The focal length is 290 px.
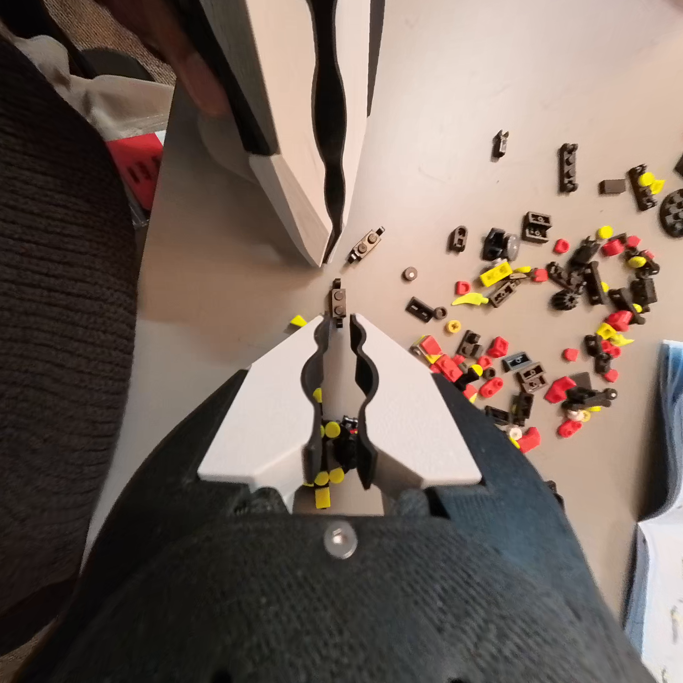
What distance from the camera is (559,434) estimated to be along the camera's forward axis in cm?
19.2

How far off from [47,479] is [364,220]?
202 millimetres

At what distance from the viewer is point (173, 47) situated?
3.55 inches

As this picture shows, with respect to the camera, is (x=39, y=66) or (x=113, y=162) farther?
(x=39, y=66)

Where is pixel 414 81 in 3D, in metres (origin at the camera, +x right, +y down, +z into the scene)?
(0.043, -0.153, 0.169)

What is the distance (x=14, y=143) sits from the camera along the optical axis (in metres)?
0.117

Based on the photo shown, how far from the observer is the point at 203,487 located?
6.2 cm

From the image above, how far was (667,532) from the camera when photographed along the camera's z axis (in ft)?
0.658

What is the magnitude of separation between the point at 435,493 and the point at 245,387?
2.32 inches

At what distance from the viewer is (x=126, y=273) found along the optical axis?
149 mm

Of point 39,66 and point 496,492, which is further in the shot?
point 39,66

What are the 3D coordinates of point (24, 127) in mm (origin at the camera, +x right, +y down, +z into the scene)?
(-133, -90, 120)

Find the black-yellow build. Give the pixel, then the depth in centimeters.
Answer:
(334, 447), 15.0 centimeters

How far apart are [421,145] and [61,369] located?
8.70 inches

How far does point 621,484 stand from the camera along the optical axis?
0.659ft

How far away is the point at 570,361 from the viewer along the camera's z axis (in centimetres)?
19.1

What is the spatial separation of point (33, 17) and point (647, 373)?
542 millimetres
